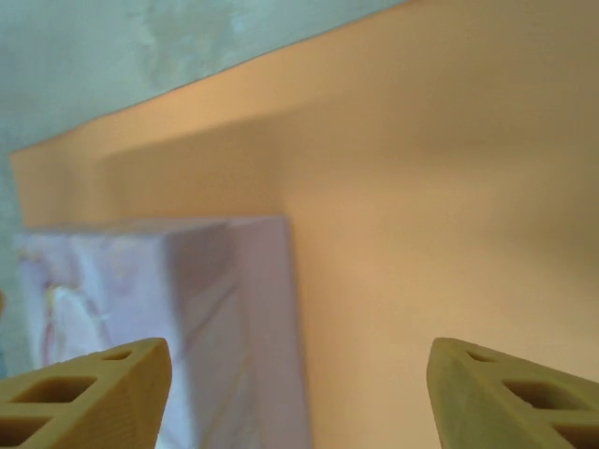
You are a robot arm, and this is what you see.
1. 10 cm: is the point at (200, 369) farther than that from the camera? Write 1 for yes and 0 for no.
1
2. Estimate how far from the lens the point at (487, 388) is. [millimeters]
67 mm
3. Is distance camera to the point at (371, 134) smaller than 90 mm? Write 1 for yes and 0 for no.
0
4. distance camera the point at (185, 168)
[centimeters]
21.6 cm
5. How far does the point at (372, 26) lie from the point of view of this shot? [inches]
5.4 in
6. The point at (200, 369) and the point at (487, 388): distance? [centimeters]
9.6 cm
